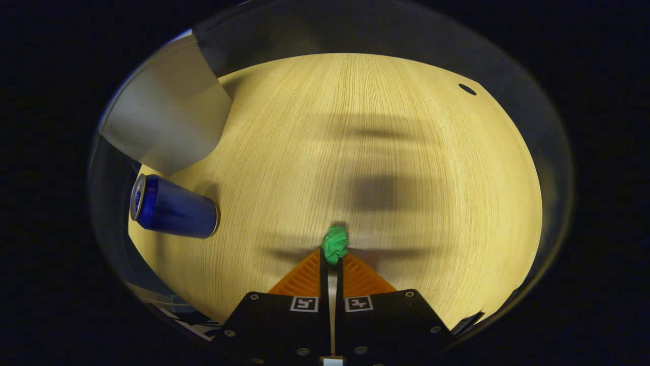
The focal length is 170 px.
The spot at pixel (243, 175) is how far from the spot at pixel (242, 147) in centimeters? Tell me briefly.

Just about 6 cm.

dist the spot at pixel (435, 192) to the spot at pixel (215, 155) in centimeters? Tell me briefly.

Best guess: 33 cm.

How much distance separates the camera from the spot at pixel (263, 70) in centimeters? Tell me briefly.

The camera is 34 cm from the spot at pixel (263, 70).

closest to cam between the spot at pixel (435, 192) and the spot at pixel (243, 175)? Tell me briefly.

The spot at pixel (435, 192) is nearer the lens.

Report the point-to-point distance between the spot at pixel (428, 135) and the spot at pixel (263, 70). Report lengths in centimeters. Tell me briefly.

I get 48 cm.

